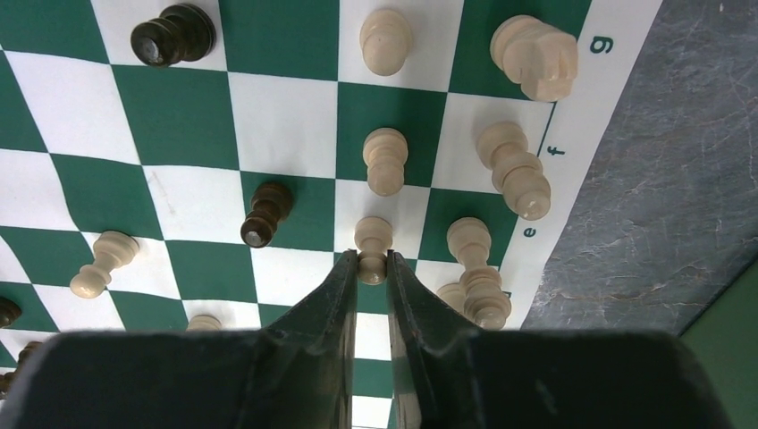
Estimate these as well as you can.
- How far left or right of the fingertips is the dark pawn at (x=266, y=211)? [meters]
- Just about 0.037 m to the left.
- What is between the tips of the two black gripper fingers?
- A pale pawn is between the tips of the gripper fingers.
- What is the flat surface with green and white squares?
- A chessboard
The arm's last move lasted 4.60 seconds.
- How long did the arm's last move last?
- 4.60 seconds
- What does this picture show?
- A black gripper reaches down to a pale pawn on a green and white chessboard with other light and dark pieces around it.
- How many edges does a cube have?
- 12 edges
